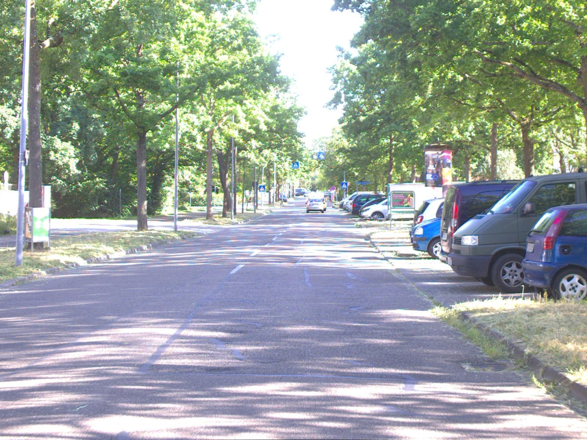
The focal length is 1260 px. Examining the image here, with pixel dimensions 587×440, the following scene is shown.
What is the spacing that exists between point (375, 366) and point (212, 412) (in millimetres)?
3145

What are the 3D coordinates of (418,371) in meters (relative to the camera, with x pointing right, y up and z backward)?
(1.16, -1.40, -11.68)

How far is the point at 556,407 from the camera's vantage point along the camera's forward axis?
9690 millimetres

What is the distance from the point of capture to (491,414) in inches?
363

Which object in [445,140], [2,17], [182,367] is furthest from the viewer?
[445,140]

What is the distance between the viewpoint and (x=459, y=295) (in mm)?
20147

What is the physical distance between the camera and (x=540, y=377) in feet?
37.5

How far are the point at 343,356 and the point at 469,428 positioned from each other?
3806mm

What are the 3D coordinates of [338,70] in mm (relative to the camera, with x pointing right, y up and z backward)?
(2866, 9474, -79923)

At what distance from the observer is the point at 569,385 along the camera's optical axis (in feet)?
34.1

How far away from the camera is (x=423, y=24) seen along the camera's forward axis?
38.3 metres

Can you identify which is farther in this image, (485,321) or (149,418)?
(485,321)

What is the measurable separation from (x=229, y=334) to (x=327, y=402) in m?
4.97

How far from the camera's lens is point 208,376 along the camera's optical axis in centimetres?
1099

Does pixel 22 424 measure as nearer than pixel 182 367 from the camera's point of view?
Yes

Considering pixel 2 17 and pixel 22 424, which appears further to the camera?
pixel 2 17

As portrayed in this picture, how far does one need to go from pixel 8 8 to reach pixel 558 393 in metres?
22.9

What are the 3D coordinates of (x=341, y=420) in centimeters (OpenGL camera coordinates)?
(34, -140, -883)

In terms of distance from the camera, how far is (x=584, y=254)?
17282mm

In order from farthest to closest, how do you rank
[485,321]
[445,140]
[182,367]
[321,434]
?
1. [445,140]
2. [485,321]
3. [182,367]
4. [321,434]

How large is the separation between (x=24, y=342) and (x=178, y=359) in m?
2.99

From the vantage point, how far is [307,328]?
15.1 meters

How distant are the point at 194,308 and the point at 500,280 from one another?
554 centimetres
